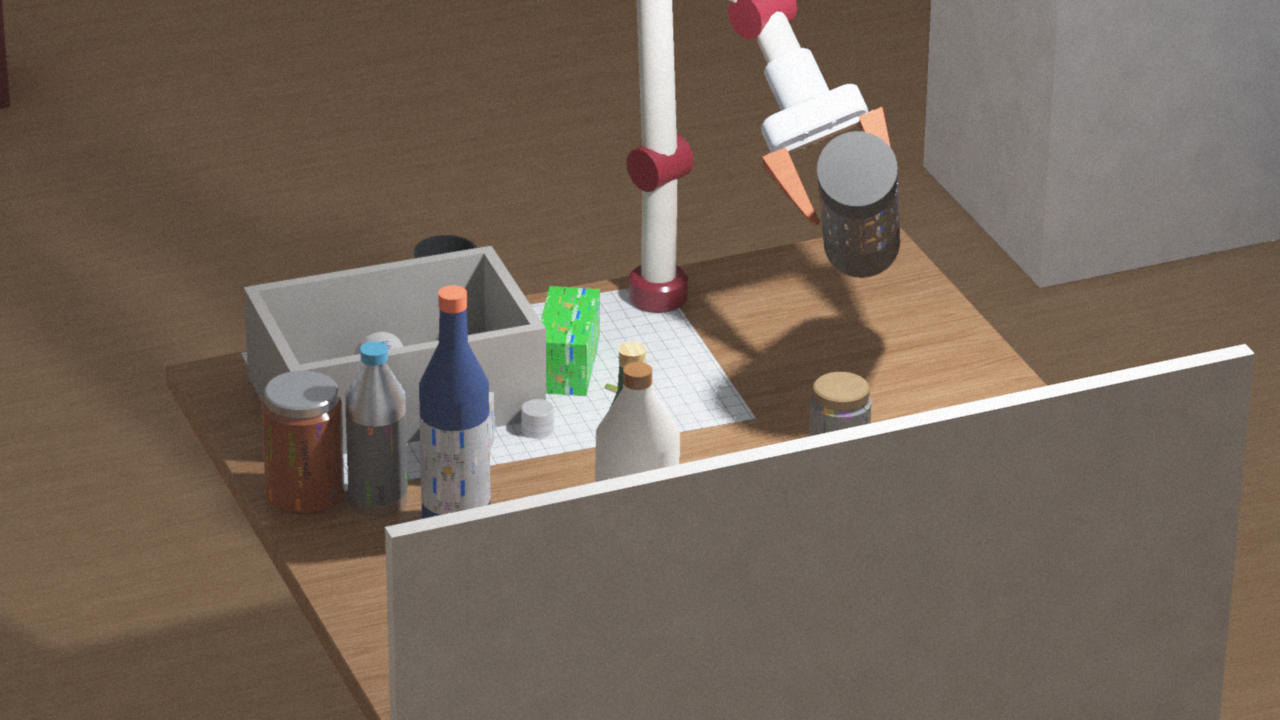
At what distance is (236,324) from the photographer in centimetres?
675.0

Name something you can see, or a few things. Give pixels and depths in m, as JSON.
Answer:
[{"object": "box", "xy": [571, 338], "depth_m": 5.036}, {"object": "bottle", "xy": [376, 436], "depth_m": 4.786}]

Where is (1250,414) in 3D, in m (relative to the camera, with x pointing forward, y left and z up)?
(6.548, -0.916, -0.082)

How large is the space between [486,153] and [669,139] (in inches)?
83.82

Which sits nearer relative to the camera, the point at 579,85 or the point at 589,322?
the point at 589,322

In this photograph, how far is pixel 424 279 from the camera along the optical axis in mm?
5095

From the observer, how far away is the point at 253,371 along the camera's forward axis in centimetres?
506.0

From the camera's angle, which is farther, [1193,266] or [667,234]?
[1193,266]

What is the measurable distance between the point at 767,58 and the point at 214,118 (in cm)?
248.7

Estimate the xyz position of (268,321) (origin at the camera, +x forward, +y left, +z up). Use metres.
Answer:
(4.966, 0.423, 0.044)

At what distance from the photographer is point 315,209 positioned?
23.176 ft

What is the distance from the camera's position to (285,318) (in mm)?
5056

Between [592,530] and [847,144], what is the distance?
0.639 m

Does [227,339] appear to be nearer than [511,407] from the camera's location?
No

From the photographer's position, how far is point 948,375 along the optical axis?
16.765 feet

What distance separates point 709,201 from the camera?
23.286ft

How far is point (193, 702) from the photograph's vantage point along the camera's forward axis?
5894 millimetres

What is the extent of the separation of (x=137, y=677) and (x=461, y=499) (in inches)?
51.57
